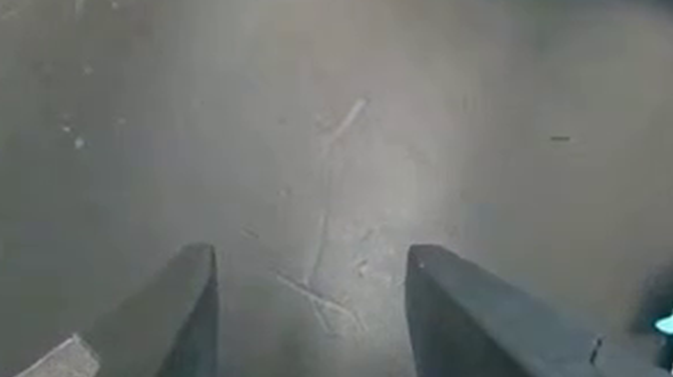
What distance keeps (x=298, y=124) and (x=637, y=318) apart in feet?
0.341

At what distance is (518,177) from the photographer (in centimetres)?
21.2

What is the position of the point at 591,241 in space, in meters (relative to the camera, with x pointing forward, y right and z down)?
(0.211, 0.068, 0.014)

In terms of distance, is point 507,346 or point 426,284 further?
point 426,284

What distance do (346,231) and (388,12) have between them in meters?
0.066

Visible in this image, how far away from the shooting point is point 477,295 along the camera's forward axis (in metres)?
0.089

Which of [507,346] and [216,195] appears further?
[216,195]

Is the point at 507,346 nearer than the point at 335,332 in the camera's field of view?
Yes

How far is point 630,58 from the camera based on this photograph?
22.2 centimetres

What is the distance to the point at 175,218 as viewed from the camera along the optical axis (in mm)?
201

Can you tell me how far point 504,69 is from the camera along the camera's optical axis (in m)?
0.218

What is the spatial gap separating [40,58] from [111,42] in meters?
0.021

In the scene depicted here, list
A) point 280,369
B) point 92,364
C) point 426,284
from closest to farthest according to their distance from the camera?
1. point 92,364
2. point 426,284
3. point 280,369

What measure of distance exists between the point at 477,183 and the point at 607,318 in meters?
0.049

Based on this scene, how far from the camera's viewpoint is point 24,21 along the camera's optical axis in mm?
207

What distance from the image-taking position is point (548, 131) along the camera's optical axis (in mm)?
216

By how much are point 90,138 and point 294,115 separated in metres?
0.058

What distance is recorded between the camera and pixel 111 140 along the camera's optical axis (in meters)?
0.203

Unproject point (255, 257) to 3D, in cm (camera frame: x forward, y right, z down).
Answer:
(20.2, -2.2, 1.8)

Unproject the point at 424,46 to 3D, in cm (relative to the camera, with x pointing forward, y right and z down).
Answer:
(21.7, 2.5, -4.1)

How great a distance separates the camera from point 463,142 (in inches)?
8.38

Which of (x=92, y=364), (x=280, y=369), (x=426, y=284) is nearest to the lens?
(x=92, y=364)

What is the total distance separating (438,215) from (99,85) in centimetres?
10.2
